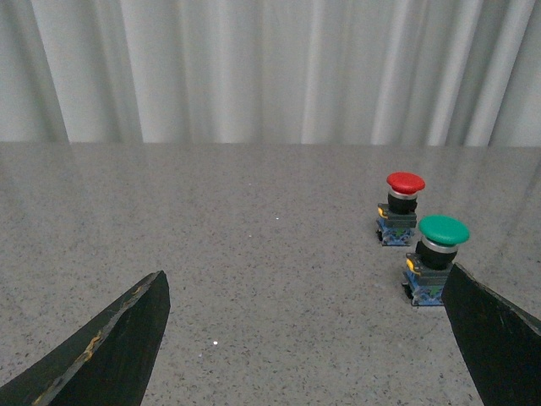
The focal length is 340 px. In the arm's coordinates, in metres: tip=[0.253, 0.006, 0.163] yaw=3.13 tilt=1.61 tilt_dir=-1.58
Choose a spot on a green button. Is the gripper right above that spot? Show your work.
Green button: pixel (444, 230)
Where the gripper would land: below the image
Offset right in the image ~ 0.132 m
Offset up in the image ~ 0.149 m
Image right, in the arm's axes = (cos(yaw), sin(yaw)) = (cos(3.13), sin(3.13)) = (-1.000, 0.012)
Image up, in the arm's axes = (-sin(yaw), cos(yaw)) = (-0.012, -1.000)
Move = offset right * image right + offset up * image up = 0.132 * (-1.000, 0.012) + 0.149 * (-0.012, -1.000) = (-0.134, -0.147) m
Target = tip + move = (0.253, 0.006) + (-0.134, -0.147) = (0.119, -0.141) m
Distance to move = sqrt((-0.134)**2 + (-0.147)**2) = 0.199 m
Lined up (within 0.02 m)? 0.199 >= 0.02, so no
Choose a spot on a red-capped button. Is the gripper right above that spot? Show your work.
Red-capped button: pixel (404, 182)
Where the gripper would land: below the image
Offset right in the image ~ 0.130 m
Offset up in the image ~ 0.237 m
Image right, in the arm's axes = (cos(yaw), sin(yaw)) = (cos(3.13), sin(3.13)) = (-1.000, 0.012)
Image up, in the arm's axes = (-sin(yaw), cos(yaw)) = (-0.012, -1.000)
Move = offset right * image right + offset up * image up = 0.130 * (-1.000, 0.012) + 0.237 * (-0.012, -1.000) = (-0.133, -0.235) m
Target = tip + move = (0.253, 0.006) + (-0.133, -0.235) = (0.120, -0.229) m
Distance to move = sqrt((-0.133)**2 + (-0.235)**2) = 0.270 m
Lined up (within 0.02 m)? 0.270 >= 0.02, so no
